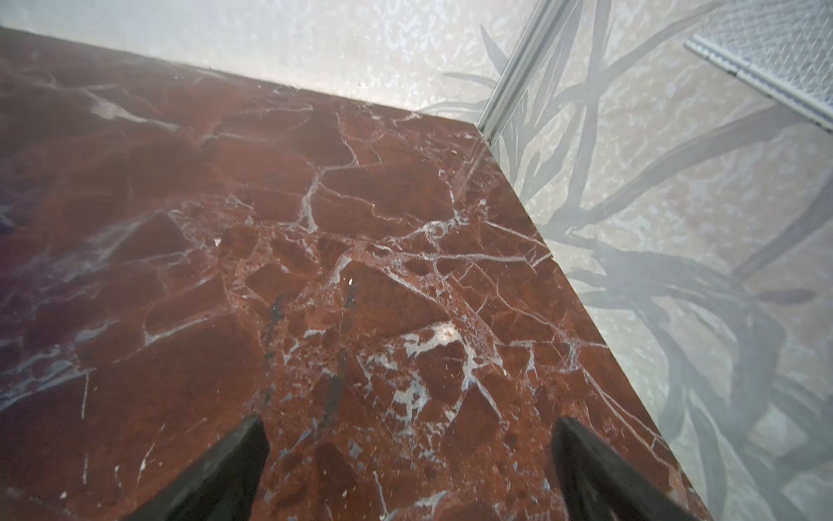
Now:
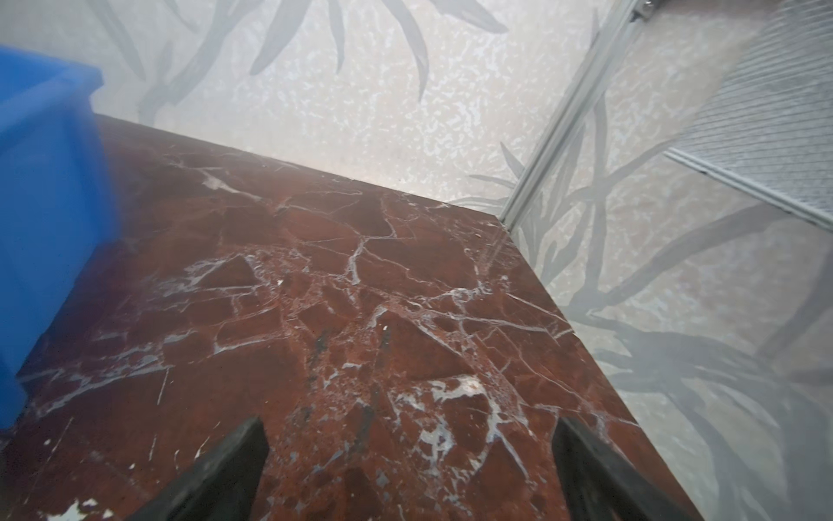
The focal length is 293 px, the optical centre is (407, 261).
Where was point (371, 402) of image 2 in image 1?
[339, 370]
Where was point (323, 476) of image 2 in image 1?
[292, 459]
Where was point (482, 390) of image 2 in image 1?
[457, 336]
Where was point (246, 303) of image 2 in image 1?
[177, 275]
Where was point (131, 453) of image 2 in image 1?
[59, 480]
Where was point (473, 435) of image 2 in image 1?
[449, 385]
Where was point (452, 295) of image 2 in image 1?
[425, 230]
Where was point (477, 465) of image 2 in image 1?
[452, 416]
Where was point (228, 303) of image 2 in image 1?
[153, 279]
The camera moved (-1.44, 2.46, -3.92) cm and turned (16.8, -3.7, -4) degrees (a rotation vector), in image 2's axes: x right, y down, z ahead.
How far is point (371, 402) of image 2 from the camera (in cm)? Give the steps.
Match in image 1: (339, 370)
Lens distortion: small, but non-square pixels can throw off triangulation
Estimated depth ≈ 21.1 cm
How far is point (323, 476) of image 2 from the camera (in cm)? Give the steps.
Match in image 1: (292, 459)
Lens distortion: small, but non-square pixels can throw off triangulation
Estimated depth ≈ 17.0 cm
